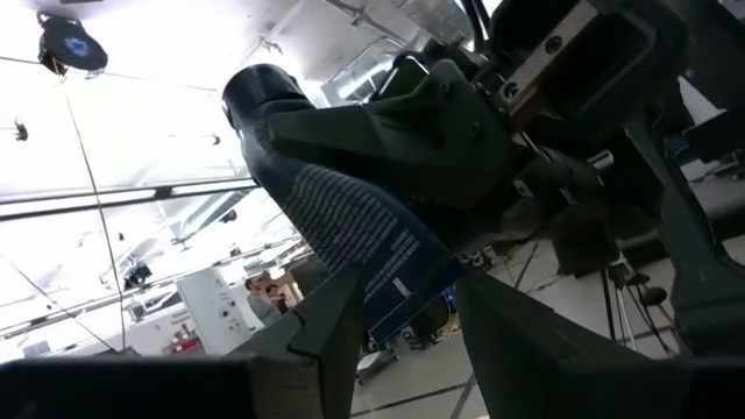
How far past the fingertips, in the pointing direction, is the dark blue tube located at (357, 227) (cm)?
1.5cm along the approach axis.
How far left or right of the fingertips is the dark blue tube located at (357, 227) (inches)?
I'd say 0.6in to the left.
